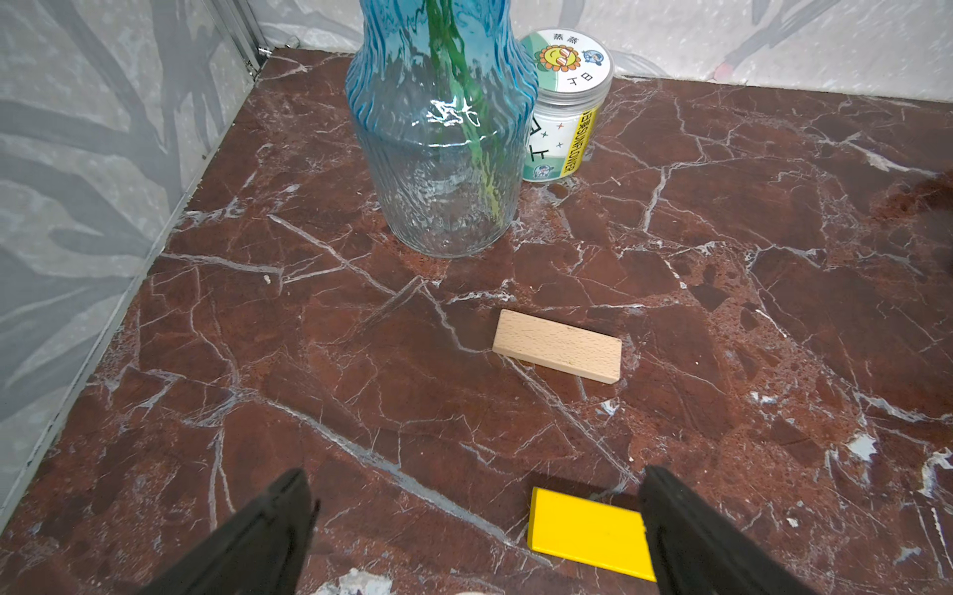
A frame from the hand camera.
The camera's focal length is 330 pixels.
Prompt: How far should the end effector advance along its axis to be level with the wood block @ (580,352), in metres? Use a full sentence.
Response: Looking down the gripper's axis, the fingertips are behind the wood block @ (580,352) by 0.133 metres.

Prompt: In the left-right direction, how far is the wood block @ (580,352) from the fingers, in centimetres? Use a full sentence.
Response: Centering the tool tip on the wood block @ (580,352) calls for a sideways translation of 7.6 centimetres right.

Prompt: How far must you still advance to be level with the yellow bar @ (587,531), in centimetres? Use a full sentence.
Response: The gripper's remaining advance to be level with the yellow bar @ (587,531) is 5.2 centimetres.

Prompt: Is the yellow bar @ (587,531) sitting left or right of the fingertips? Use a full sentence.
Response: To grasp the yellow bar @ (587,531), the jaws have to slide right.

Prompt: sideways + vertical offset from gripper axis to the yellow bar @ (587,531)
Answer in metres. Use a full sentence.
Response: Aligning the claw with the yellow bar @ (587,531) in the gripper frame takes 0.065 metres right and 0.112 metres down.

